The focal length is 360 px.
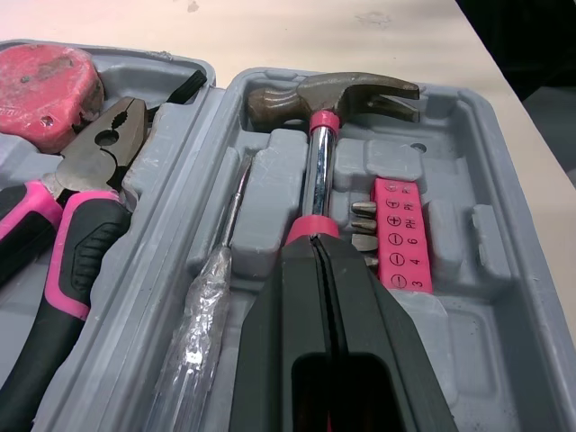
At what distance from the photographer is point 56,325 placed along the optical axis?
9.8 centimetres

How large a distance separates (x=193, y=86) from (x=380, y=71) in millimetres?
111

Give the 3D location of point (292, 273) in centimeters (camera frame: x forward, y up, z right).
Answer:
(7.6, -1.2, 0.1)

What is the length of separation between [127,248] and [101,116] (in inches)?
2.89

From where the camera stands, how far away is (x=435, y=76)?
0.20 metres

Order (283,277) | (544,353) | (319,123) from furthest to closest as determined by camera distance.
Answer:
(319,123) > (544,353) > (283,277)

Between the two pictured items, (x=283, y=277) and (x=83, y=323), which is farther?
(x=83, y=323)

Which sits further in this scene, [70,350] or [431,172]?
[431,172]

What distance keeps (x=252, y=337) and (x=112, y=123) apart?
5.01 inches

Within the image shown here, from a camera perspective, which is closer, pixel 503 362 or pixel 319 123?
pixel 503 362

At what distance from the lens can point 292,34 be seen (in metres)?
0.23

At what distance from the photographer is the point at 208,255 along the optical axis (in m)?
0.12

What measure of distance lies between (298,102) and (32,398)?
141mm

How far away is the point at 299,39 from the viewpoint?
0.749 feet

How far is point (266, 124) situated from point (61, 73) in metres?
0.10

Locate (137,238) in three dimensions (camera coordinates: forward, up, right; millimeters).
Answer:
(115, -7, -49)

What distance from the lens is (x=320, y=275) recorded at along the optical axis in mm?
76

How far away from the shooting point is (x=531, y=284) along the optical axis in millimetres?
108

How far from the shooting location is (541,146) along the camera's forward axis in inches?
6.62

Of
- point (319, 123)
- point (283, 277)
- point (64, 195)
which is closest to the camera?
point (283, 277)

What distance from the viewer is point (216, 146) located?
0.14m

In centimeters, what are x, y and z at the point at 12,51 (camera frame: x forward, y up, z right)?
(17.3, 8.3, -13.7)

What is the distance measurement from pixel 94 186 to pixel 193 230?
4.4 centimetres
